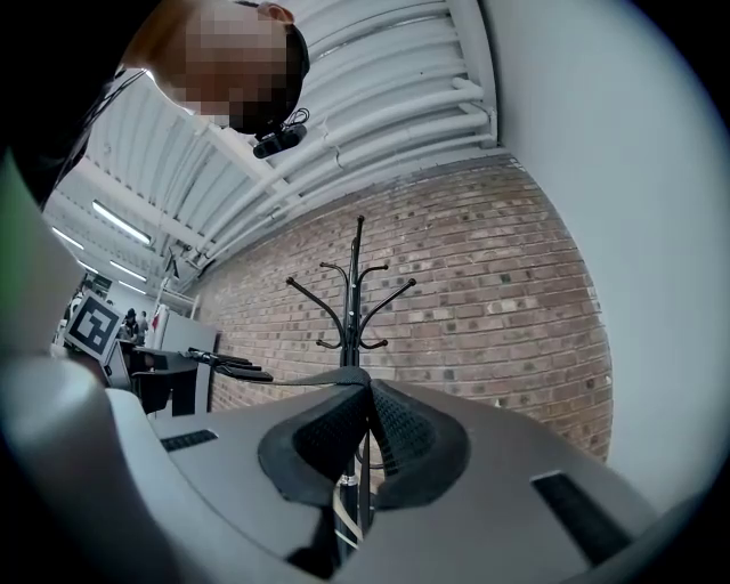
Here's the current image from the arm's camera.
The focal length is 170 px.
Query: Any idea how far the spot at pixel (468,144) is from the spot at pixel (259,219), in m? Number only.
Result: 1.917
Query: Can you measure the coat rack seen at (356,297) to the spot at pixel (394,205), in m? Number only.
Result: 0.775
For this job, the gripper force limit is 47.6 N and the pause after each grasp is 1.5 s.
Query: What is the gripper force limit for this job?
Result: The gripper force limit is 47.6 N.
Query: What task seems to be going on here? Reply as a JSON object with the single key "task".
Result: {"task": "hanging an item on a stand or taking it off"}
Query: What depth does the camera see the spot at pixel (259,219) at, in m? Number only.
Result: 1.441
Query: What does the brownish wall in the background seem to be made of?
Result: Bricks and mortar
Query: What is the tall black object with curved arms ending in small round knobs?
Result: It is a coat rack.
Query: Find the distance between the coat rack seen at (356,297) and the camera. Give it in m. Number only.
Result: 0.504
